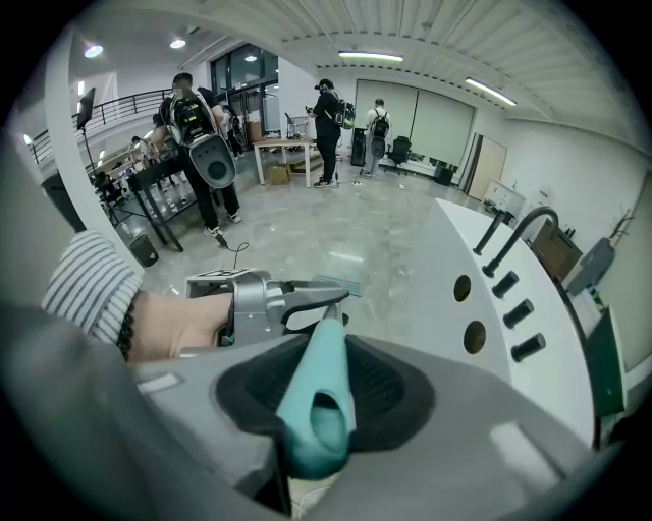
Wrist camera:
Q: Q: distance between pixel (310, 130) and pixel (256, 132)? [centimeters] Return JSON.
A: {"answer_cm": 216.5}
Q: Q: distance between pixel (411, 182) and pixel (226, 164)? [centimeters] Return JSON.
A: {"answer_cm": 372.2}
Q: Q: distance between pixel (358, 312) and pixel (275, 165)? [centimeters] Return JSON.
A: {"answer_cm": 284.7}
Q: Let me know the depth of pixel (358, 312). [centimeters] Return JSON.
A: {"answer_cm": 88.5}
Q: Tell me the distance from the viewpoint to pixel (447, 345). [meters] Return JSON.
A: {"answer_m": 0.450}
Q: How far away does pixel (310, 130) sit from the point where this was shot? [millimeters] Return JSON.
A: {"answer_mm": 3730}
